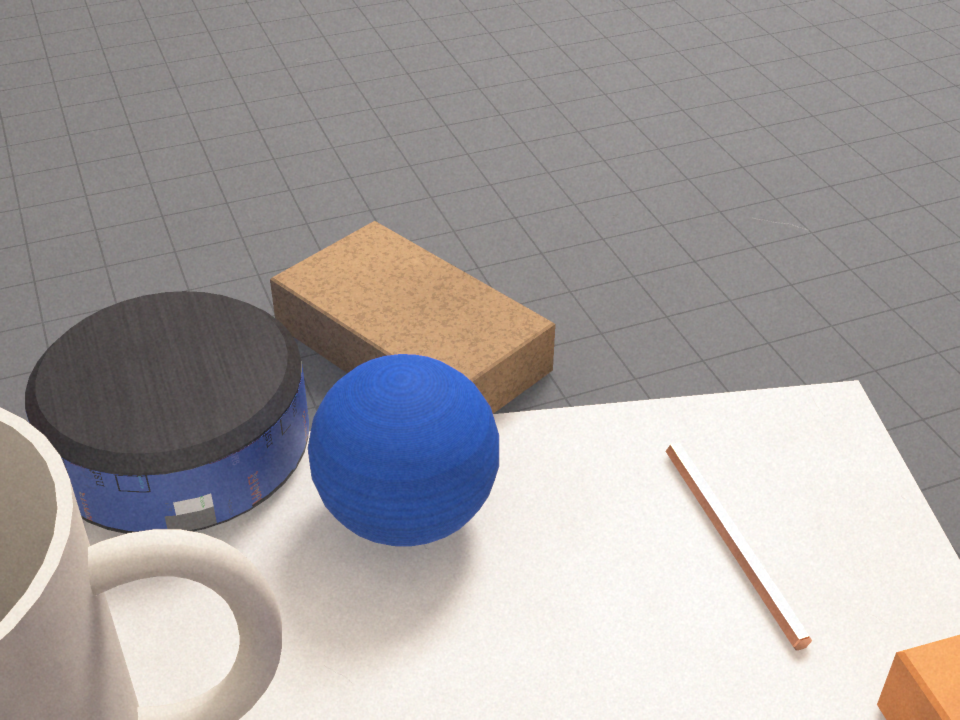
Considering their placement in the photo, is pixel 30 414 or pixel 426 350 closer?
pixel 30 414

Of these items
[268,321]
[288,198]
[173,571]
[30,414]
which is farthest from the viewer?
[288,198]

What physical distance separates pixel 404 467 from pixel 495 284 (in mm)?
153

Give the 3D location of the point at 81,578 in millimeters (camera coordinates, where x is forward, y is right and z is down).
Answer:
(246, -80, 44)

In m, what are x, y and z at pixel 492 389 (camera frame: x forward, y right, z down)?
(0.408, 0.004, 0.010)

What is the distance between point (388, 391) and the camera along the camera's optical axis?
0.34 meters

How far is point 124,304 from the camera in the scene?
1.330ft

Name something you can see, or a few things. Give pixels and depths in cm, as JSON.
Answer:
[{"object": "can", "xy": [172, 410], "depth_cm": 36.6}, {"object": "box", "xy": [411, 313], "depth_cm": 42.2}]

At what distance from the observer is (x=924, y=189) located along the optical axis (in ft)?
1.73

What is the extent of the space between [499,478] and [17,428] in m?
0.17

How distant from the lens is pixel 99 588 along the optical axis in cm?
25.4

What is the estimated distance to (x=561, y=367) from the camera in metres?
0.44

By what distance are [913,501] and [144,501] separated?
0.24 metres

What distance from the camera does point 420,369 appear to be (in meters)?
0.35

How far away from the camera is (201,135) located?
559mm

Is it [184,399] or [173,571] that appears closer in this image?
[173,571]

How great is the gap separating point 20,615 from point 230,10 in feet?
1.63

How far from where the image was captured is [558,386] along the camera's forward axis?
0.43 m
